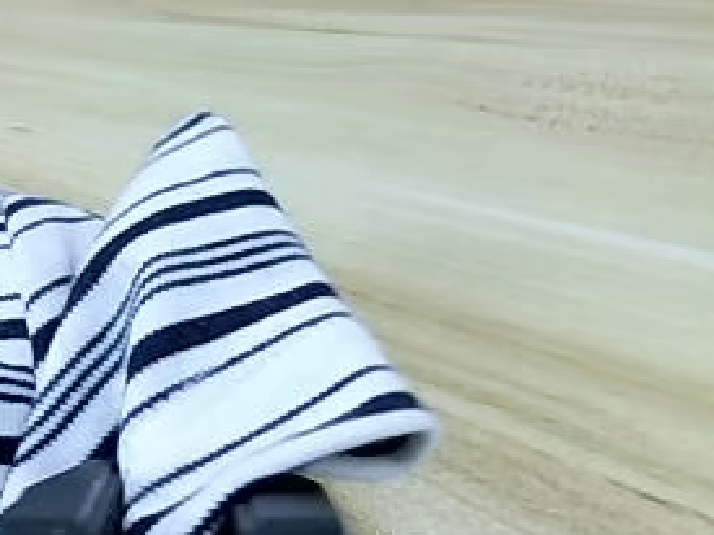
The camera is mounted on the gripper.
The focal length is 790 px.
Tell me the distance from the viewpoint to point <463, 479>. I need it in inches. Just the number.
4.3
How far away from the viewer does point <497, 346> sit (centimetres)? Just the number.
13.4
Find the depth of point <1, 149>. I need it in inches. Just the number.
9.6
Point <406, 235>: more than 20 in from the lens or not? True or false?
false
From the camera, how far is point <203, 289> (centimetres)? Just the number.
9.9
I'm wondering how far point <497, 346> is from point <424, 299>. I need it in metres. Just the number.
0.018
